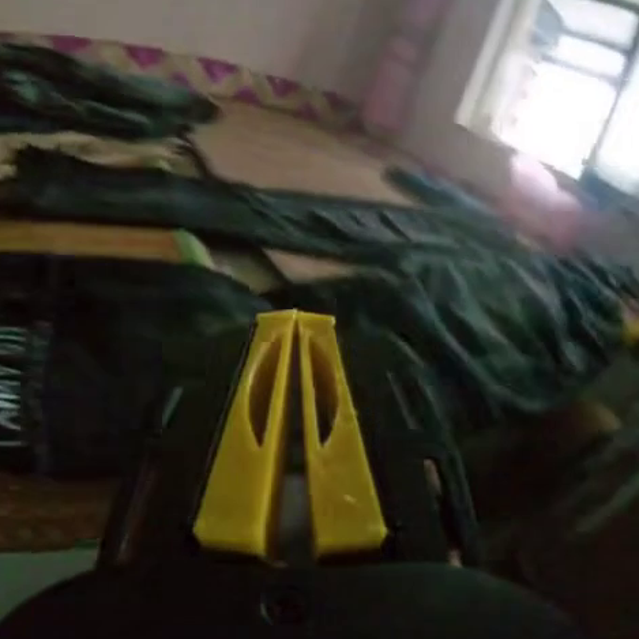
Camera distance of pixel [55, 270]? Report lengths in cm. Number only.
25
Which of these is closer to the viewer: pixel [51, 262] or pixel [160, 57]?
pixel [51, 262]
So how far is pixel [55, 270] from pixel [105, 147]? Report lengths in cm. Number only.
36
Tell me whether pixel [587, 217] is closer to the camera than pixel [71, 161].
no
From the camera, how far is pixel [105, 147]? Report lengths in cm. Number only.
50
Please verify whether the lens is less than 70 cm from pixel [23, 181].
yes
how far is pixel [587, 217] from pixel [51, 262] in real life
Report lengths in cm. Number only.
185
